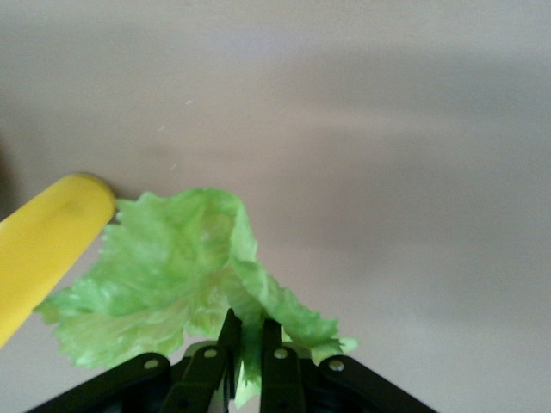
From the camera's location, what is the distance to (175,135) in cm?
22.5

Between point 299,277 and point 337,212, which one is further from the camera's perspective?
point 299,277

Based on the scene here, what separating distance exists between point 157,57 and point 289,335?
176 millimetres

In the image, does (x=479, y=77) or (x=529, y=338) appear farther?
(x=529, y=338)

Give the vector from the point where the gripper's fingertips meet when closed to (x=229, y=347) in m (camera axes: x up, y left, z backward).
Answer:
(0.007, 0.007, 0.039)

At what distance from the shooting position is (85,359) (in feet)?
0.409

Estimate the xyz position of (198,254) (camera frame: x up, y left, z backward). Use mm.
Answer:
(-20, 34, -142)

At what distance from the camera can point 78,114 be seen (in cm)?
21.9

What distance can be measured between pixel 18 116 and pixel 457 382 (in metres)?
0.474

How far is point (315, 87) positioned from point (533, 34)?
12.7cm

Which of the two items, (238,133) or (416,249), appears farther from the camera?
(416,249)

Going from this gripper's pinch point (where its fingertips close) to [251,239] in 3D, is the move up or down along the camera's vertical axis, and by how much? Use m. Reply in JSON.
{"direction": "up", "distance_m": 0.046}

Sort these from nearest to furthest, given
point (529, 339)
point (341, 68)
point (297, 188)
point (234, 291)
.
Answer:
point (234, 291)
point (341, 68)
point (297, 188)
point (529, 339)

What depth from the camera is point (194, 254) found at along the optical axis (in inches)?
5.58

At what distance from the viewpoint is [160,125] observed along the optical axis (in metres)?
0.221

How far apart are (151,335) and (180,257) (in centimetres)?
3.3

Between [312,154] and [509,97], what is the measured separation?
0.421 ft

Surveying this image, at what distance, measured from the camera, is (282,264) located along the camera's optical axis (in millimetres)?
281

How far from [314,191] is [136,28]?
15.2cm

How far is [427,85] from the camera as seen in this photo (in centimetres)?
20.5

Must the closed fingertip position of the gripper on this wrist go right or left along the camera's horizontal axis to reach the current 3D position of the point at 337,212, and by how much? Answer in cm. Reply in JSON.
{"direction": "right", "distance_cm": 5.6}

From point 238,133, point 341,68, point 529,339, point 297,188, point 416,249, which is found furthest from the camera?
point 529,339

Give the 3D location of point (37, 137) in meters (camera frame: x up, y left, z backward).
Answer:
(0.049, 0.166, -0.228)

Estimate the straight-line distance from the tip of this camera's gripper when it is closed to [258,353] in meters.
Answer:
0.036

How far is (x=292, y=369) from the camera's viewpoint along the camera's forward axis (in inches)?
4.24

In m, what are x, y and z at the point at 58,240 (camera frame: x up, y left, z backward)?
(-0.020, 0.134, -0.203)

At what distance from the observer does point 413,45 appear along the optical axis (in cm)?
19.4
